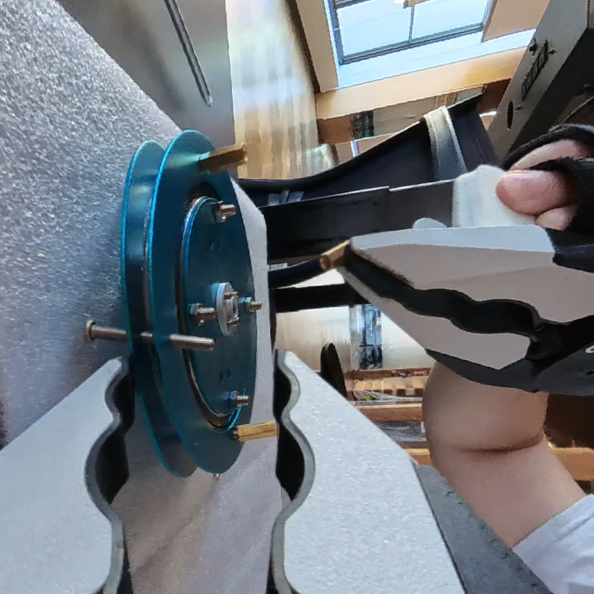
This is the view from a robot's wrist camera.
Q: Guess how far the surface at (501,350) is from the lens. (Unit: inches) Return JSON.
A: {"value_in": 9.1}
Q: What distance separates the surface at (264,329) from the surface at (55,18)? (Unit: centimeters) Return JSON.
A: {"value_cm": 24.4}
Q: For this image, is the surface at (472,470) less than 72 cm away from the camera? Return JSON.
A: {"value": true}
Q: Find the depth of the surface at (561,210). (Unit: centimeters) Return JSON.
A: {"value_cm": 21.5}
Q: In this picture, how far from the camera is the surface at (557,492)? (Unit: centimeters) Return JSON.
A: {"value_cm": 44.0}
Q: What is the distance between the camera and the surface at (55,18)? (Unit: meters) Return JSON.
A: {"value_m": 0.154}
